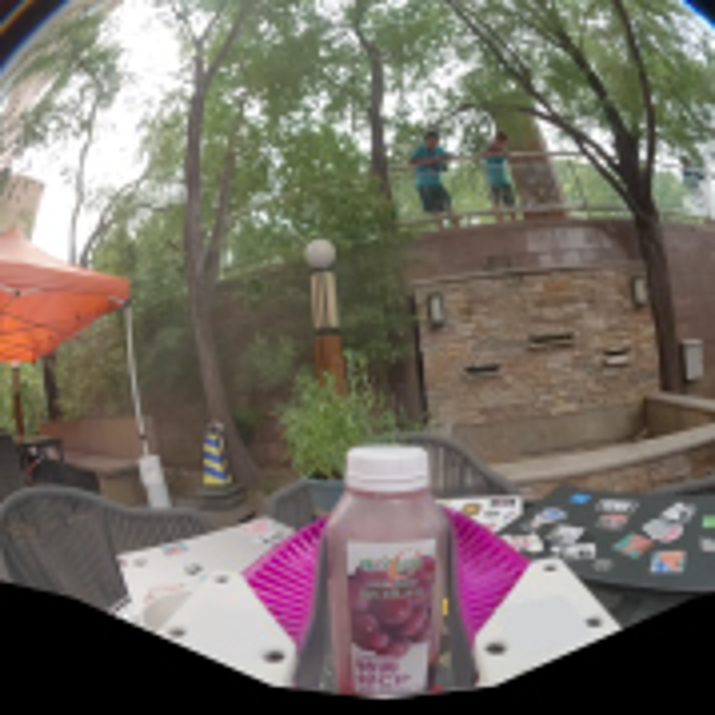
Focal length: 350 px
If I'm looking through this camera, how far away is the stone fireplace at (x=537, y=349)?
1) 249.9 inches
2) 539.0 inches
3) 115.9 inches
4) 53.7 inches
3
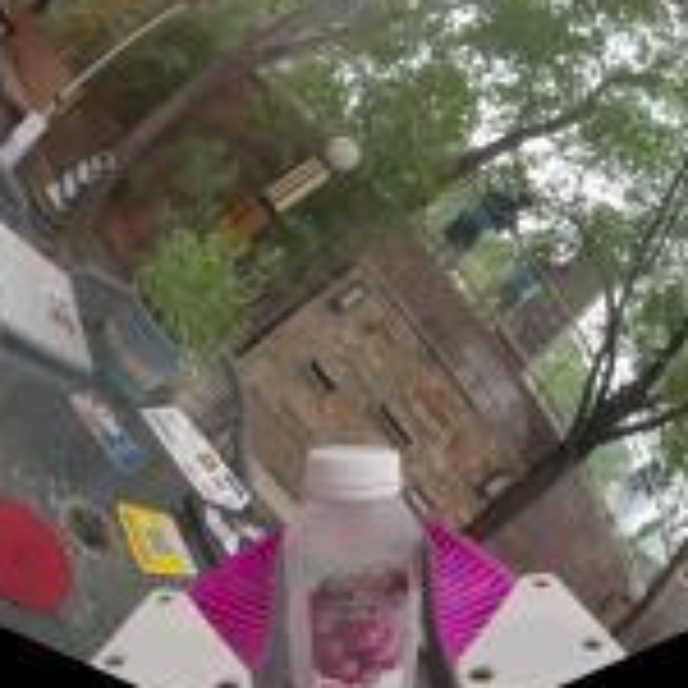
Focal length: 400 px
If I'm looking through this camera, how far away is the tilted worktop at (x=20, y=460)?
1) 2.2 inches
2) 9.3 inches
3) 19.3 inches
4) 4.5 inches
2
